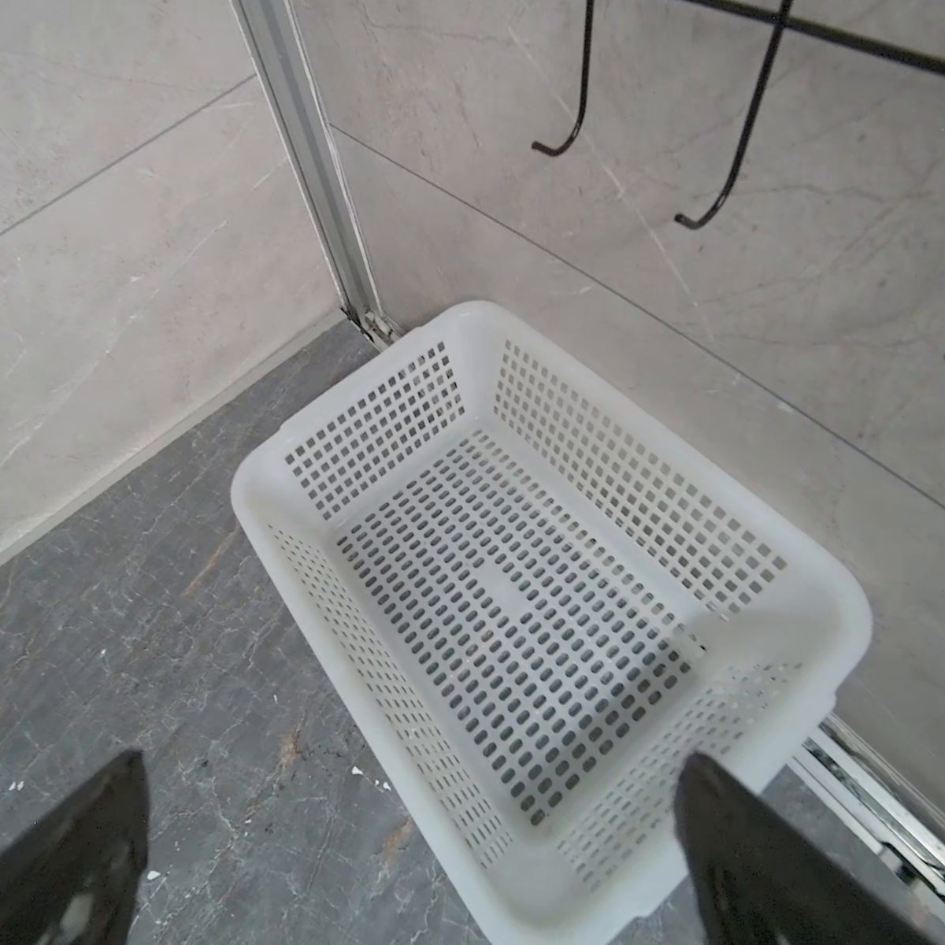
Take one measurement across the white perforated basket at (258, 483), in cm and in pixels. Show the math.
Physical size ≈ 26.6 cm
Opposite edges: (366, 737), (734, 480)
Size in pixels = √((734 − 366)² + (737 − 480)²) = 449 px
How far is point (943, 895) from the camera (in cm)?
30.1
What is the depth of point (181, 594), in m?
0.488
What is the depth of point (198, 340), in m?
0.569
